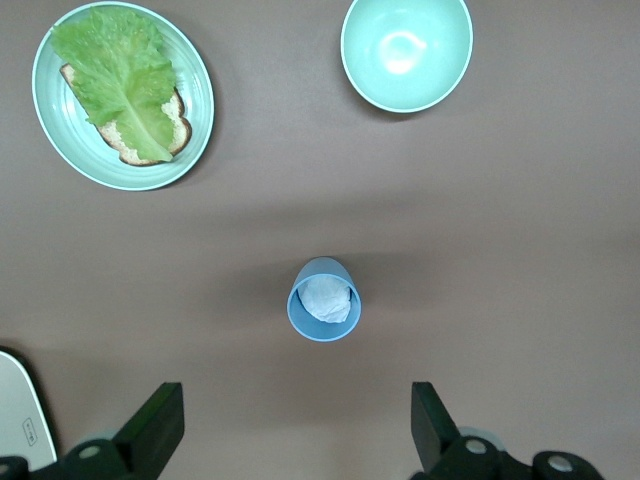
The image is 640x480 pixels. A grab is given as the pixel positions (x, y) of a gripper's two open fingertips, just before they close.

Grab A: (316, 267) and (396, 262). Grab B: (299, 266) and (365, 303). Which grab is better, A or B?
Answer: B

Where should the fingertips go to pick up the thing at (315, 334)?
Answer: [[287, 288], [359, 285]]

